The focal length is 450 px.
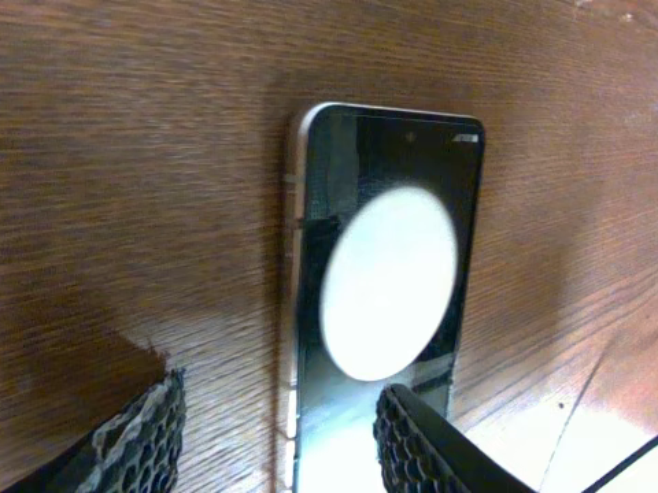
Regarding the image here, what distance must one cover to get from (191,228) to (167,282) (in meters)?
0.013

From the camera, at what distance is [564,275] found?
228 mm

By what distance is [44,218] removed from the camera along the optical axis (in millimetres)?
74

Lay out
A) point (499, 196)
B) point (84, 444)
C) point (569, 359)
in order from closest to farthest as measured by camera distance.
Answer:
1. point (84, 444)
2. point (499, 196)
3. point (569, 359)

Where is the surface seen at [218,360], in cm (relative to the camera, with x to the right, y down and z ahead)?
(-2.6, 2.7, 10.4)

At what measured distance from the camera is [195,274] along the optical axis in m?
0.096

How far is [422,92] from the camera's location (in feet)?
0.444

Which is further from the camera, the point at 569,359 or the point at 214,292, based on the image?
the point at 569,359

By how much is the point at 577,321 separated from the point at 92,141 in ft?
0.831

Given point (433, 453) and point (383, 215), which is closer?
point (433, 453)

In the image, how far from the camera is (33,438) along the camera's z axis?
0.079 metres

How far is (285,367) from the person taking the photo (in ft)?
0.374

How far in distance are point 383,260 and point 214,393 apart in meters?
0.055

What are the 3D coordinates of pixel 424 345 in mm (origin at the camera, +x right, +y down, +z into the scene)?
(29, 31, 143)

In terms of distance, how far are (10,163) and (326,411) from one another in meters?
0.094

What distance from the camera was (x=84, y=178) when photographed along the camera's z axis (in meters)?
0.078

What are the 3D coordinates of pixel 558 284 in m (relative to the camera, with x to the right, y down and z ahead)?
(0.110, 0.018, 0.224)

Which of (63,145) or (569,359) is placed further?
(569,359)

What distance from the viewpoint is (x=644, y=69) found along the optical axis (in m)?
0.247

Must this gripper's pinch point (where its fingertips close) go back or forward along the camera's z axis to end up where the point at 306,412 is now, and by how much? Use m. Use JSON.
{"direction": "forward", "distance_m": 0.021}

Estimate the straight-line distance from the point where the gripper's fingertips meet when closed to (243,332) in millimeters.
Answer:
21

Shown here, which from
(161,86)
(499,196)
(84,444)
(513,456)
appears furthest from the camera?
(513,456)

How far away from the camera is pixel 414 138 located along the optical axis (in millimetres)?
121

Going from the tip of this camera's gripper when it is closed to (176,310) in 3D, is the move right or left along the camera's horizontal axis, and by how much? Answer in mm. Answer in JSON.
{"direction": "left", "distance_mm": 23}

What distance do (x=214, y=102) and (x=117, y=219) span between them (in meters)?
0.032

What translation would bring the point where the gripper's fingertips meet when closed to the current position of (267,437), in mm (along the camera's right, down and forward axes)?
(-7, 18, 24)

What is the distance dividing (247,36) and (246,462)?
0.342 feet
